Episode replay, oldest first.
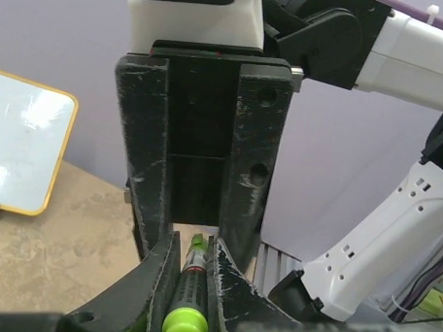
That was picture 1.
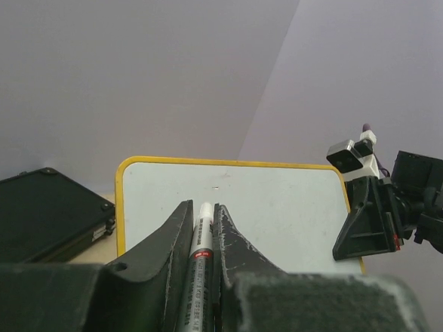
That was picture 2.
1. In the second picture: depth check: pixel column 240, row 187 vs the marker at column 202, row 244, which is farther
Pixel column 240, row 187 is the farther one.
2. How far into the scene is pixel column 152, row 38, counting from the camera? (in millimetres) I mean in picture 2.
Its depth is about 651 millimetres.
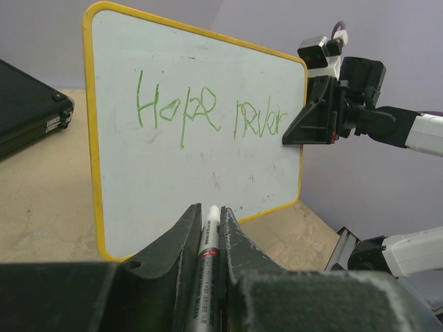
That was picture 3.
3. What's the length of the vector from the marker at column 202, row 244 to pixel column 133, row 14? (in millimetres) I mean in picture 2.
It's about 620 millimetres.
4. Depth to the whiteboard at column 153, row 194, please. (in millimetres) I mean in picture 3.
249 millimetres.
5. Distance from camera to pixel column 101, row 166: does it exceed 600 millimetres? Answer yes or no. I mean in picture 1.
Yes.
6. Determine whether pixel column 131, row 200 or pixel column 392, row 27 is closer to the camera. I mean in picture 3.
Pixel column 131, row 200 is nearer.
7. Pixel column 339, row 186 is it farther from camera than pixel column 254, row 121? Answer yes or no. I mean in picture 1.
Yes.
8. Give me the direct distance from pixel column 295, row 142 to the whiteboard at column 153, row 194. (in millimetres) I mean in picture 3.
The distance is about 220 millimetres.
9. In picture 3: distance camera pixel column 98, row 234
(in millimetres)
The depth is 221 millimetres.
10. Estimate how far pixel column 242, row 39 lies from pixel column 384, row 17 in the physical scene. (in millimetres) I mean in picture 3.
395 millimetres
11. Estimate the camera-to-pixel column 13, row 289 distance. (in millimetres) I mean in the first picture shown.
Around 448 millimetres.
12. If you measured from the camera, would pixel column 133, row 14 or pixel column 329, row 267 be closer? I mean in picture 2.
Pixel column 329, row 267, by the look of it.
